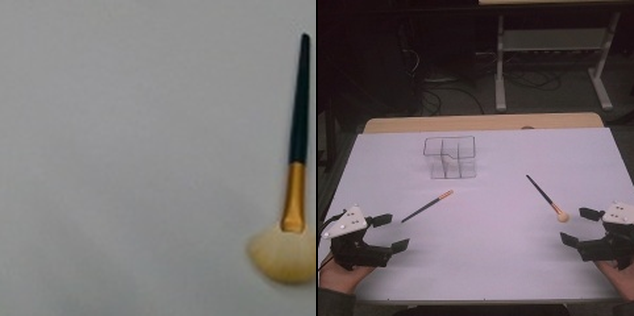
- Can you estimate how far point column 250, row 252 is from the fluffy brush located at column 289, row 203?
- About 2.7 centimeters, straight-line.
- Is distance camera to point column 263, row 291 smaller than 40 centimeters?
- yes
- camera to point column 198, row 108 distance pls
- Its depth is about 24.2 centimeters.
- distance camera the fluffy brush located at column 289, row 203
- The fluffy brush located at column 289, row 203 sits about 19.7 centimeters away.
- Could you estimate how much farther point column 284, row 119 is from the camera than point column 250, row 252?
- By about 5.0 centimeters.
